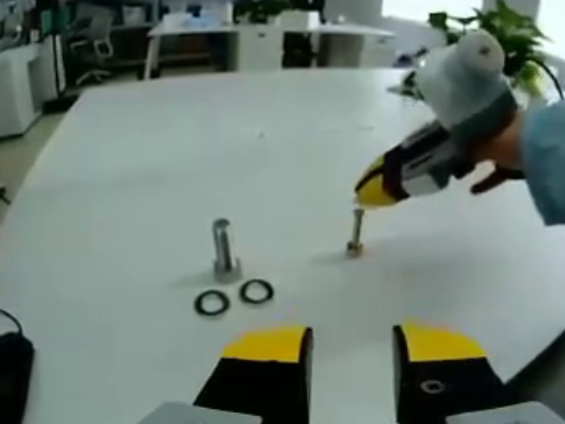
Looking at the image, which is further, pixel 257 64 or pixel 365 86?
pixel 257 64

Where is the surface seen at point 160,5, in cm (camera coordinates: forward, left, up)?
(443.9, 203.5, 303.2)

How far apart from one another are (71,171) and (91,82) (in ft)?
14.926

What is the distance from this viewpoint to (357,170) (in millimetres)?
576

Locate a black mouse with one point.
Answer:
(4, 385)

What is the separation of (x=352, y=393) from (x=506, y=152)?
0.238 meters

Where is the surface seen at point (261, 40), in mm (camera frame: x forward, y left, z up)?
(2893, 234, 1541)

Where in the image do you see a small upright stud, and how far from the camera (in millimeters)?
[355,240], 392 millimeters

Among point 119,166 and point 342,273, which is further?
point 119,166

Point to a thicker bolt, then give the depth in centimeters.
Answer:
(224, 247), 34.7 centimeters

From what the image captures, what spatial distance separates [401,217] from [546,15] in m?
2.653

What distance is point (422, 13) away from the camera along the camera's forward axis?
3.210m

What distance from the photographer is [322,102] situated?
0.883m

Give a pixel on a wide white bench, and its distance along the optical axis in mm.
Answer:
(294, 150), 639 mm

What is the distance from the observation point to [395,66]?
336.1 centimetres

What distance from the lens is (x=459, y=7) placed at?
2.688 m

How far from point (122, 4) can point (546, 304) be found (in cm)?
586.4

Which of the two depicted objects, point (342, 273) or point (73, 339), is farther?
point (342, 273)

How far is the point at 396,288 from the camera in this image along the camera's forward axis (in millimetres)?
355

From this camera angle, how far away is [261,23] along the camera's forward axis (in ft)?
10.699

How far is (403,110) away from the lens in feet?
2.827
